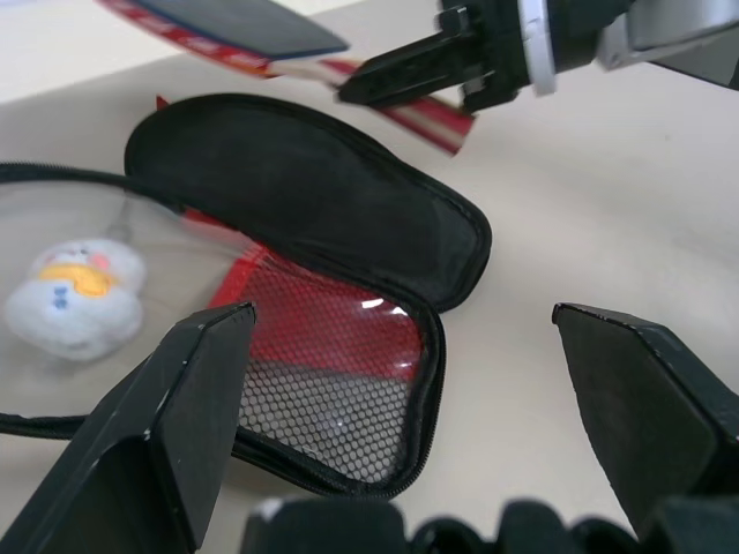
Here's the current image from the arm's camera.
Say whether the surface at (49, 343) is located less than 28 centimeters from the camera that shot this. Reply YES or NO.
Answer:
YES.
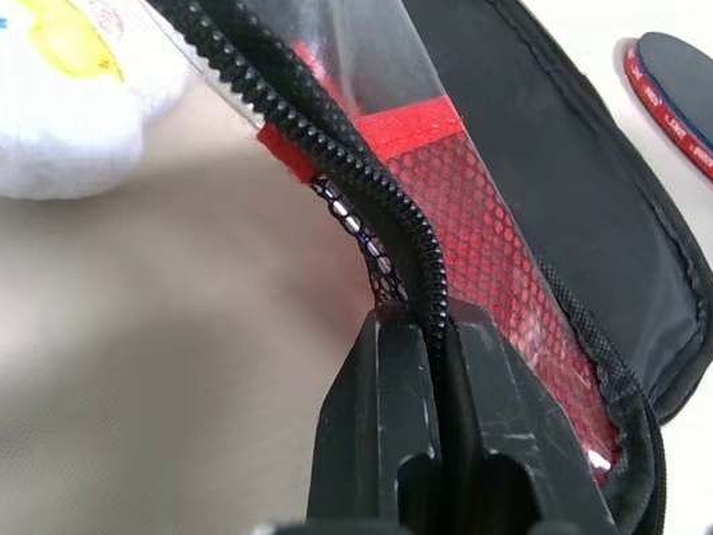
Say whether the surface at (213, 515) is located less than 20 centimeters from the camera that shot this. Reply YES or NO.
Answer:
YES.
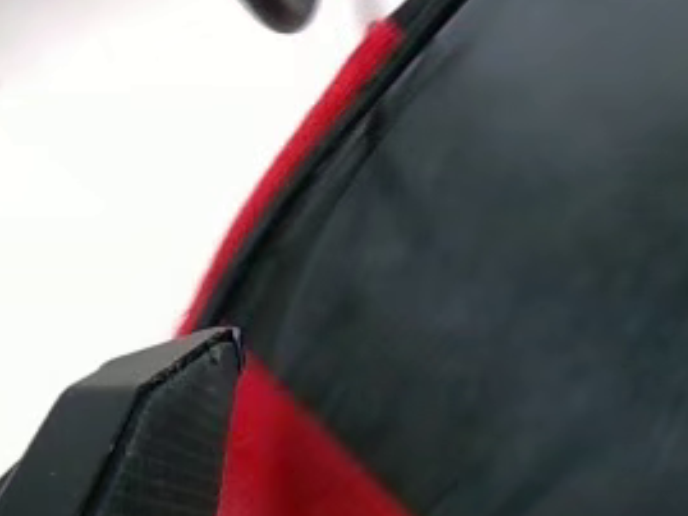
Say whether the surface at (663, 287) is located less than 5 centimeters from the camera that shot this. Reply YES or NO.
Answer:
NO.
